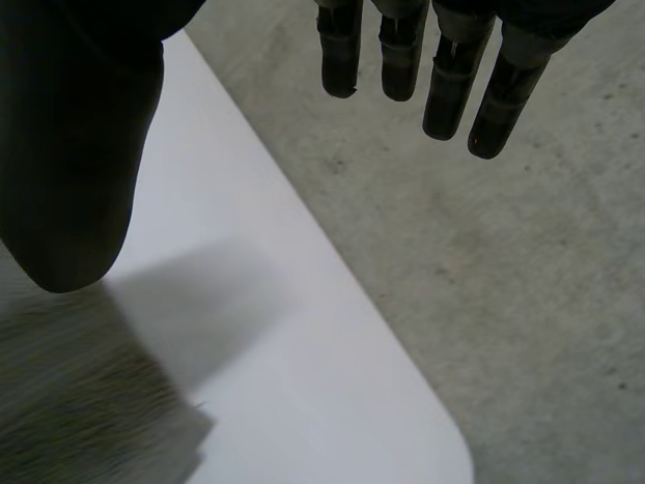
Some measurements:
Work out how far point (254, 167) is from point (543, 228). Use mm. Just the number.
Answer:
372
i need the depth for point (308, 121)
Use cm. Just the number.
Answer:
57.1
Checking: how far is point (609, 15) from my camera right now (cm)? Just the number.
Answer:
42.9
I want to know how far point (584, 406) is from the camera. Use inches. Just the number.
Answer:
20.4
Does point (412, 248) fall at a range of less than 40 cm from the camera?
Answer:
No.
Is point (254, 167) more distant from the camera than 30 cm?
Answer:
Yes.
